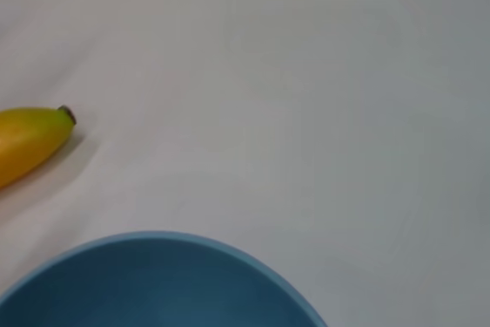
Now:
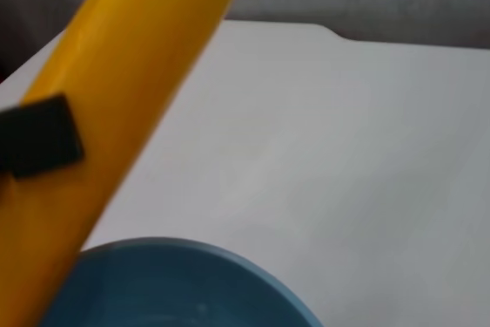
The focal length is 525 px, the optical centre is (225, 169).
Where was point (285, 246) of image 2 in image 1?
[171, 49]
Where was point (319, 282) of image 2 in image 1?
[201, 88]
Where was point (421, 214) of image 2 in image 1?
[317, 22]
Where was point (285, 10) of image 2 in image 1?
out of view
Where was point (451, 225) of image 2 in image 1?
[345, 34]
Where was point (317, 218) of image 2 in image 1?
[208, 21]
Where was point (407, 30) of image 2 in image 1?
out of view
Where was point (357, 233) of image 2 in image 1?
[248, 38]
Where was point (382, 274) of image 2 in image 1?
[266, 81]
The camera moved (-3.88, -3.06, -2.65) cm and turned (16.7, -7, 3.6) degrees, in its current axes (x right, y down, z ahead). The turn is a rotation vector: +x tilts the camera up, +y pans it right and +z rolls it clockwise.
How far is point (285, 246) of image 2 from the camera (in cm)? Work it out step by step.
In image 1: (171, 49)
Lens distortion: small
With the camera's turn undone = (171, 49) rotated by (-16.7, 7, -3.6) degrees = (234, 206)
Disparity in x = 234 - 285 = -51 px
Pixels from centre = 234 - 225 = 9 px
Depth = (focal length × move right - pixels from centre × move ahead) / disparity = (525 × (-3.88) - 9 × (-2.65)) / (-51) = (-2037 - (-23.85)) / (-51) = -2013.15 / (-51) = 39.5 cm
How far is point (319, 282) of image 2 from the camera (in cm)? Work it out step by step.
In image 1: (201, 88)
Lens distortion: small
With the camera's turn undone = (201, 88) rotated by (-16.7, 7, -3.6) degrees = (265, 242)
Disparity in x = 265 - 319 = -54 px
Pixels from centre = 265 - 225 = 40 px
Depth = (focal length × move right - pixels from centre × move ahead) / disparity = (525 × (-3.88) - 40 × (-2.65)) / (-54) = (-2037 - (-106)) / (-54) = -1931 / (-54) = 35.8 cm
